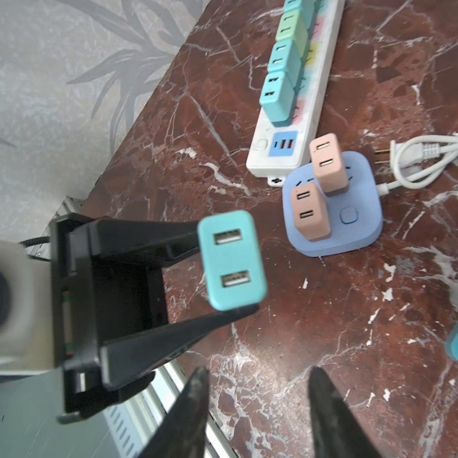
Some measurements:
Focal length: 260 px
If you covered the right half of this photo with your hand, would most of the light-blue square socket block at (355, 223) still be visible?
No.
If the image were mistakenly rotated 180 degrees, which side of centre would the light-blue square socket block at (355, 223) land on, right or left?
Left.
